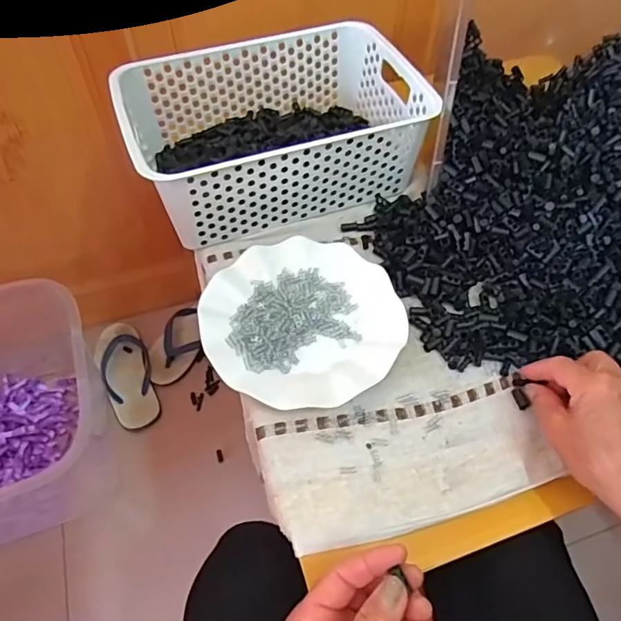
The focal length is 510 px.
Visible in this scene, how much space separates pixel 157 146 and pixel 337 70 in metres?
0.243

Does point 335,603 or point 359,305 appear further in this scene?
point 359,305

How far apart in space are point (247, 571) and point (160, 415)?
1.844ft

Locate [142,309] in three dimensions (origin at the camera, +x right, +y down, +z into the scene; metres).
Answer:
(-0.341, -0.002, 1.034)

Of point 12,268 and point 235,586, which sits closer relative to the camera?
point 235,586

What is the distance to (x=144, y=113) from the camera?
0.583 metres

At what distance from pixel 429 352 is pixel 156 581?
66.9 centimetres

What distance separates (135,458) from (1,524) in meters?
0.222

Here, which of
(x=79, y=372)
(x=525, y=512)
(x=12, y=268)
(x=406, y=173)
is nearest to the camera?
(x=525, y=512)

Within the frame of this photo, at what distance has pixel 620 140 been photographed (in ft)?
1.727

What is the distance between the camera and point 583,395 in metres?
0.375

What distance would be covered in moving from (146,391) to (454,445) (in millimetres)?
695

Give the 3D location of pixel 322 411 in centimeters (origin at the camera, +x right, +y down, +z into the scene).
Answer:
(1.0, 8.8, 44.2)

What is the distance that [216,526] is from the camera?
0.917 metres

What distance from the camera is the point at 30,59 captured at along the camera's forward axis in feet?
2.139

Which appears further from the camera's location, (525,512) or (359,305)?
(359,305)

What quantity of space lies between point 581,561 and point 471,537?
0.318m

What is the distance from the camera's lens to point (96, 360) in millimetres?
982

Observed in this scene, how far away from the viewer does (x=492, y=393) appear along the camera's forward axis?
45.6cm

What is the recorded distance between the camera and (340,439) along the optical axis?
0.429 metres

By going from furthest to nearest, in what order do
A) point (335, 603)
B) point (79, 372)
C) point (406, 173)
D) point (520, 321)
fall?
point (79, 372) > point (406, 173) > point (520, 321) > point (335, 603)

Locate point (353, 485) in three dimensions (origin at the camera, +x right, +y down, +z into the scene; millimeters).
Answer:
(34, 139, 408)

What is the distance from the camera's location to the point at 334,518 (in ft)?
1.293
